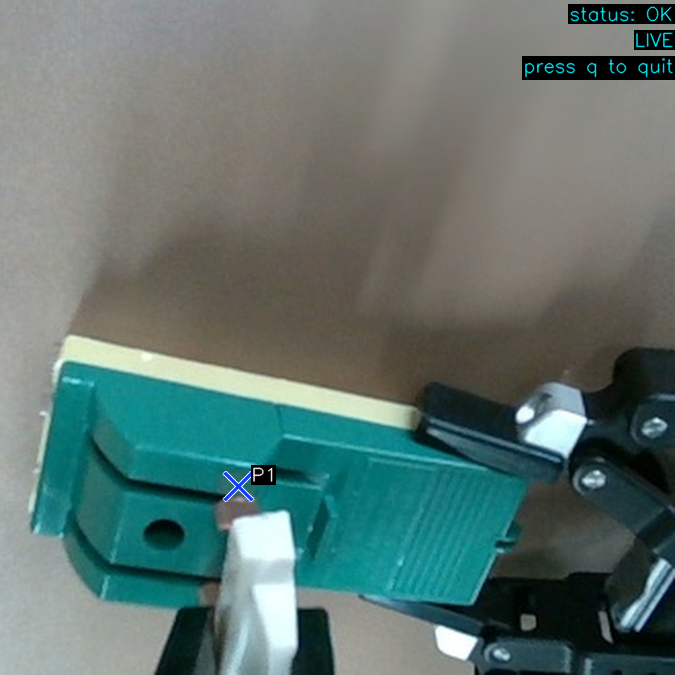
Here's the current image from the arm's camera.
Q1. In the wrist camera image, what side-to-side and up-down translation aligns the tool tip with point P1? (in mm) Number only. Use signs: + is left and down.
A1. +3, -36

